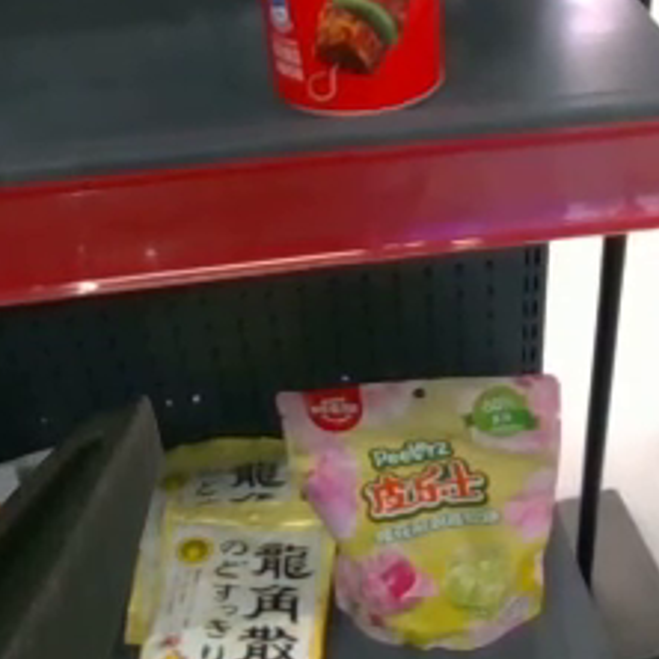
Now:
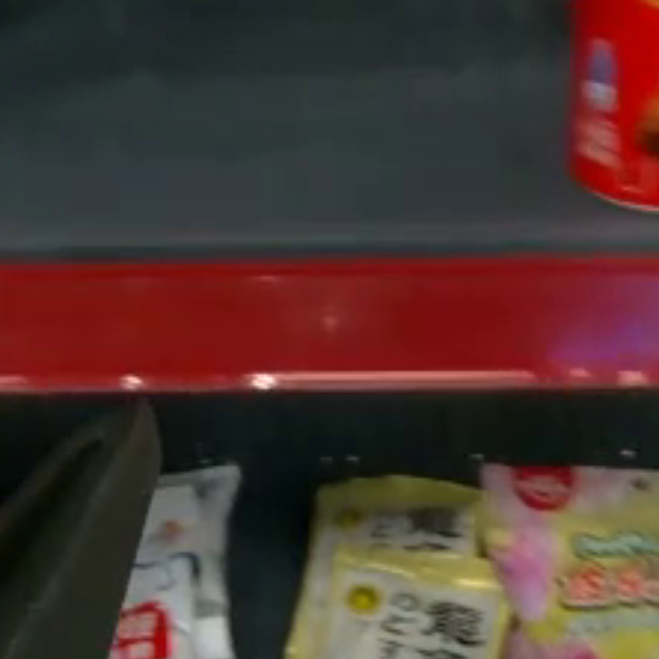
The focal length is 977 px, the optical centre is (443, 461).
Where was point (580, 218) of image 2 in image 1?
[280, 124]
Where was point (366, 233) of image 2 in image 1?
[92, 152]
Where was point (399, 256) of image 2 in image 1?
[123, 170]
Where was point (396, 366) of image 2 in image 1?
[136, 268]
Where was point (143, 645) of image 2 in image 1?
out of view
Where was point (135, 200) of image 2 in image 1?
out of view
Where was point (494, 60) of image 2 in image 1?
[214, 11]
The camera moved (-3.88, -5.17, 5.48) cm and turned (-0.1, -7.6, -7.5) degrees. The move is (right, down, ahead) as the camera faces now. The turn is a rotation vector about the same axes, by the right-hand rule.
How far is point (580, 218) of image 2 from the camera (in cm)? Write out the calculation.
Same point in image 1: (280, 124)
Lens distortion: small
Corrected for the turn = (280, 124) rotated by (0.1, 7.6, 7.5) degrees = (455, 116)
Parallax in x = 455 - 580 = -125 px
Pixels from centre = 455 - 443 = 12 px
Depth = (focal length * move right - pixels from centre * move ahead) / parallax = (977 * (-3.88) - 12 * 5.48) / (-125) = (-3790.76 - 65.76) / (-125) = -3856.52 / (-125) = 30.9 cm
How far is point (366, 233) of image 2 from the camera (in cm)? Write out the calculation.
Same point in image 1: (92, 152)
Lens distortion: small
Corrected for the turn = (92, 152) rotated by (0.1, 7.6, 7.5) degrees = (273, 127)
Parallax in y = 127 - 233 = -106 px
Pixels from centre = 127 - 461 = -334 px
Depth = (focal length * move down - pixels from centre * move ahead) / parallax = (977 * (-5.17) - (-334) * 5.48) / (-106) = (-5051.09 - (-1830.32)) / (-106) = -3220.77 / (-106) = 30.4 cm
